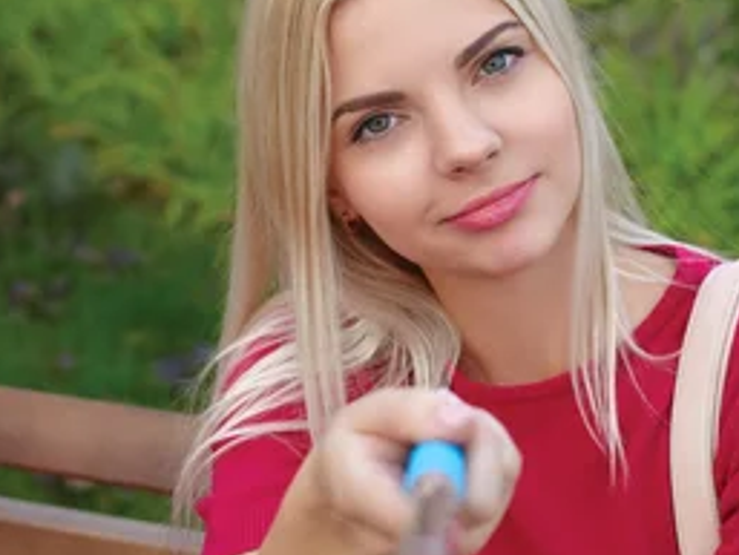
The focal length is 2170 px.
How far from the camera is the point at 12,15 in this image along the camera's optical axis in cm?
380

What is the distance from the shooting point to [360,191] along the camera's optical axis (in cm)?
168

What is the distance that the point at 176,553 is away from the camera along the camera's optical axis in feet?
7.37

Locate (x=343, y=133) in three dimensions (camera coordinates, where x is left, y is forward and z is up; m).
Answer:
(0.02, 1.68, 0.11)

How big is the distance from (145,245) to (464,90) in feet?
6.30

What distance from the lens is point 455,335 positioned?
72.5 inches

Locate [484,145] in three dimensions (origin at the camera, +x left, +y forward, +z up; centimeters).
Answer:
(-9, 162, 10)

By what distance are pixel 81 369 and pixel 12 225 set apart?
0.34 meters

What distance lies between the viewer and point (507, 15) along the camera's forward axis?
1.68 m

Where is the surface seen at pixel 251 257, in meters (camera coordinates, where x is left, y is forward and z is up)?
(0.10, 1.84, 0.02)

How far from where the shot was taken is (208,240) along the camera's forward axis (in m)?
3.49

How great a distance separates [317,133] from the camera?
1676 millimetres

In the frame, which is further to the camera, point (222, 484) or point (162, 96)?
point (162, 96)

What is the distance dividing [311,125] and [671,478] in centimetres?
40

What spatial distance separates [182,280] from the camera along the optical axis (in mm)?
3478

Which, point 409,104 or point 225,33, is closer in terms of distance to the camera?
point 409,104

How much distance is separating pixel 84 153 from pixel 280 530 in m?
2.27

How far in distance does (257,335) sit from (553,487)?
0.29 meters

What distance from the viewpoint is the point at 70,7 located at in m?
3.78

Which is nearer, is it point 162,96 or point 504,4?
point 504,4

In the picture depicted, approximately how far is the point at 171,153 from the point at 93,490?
635 mm
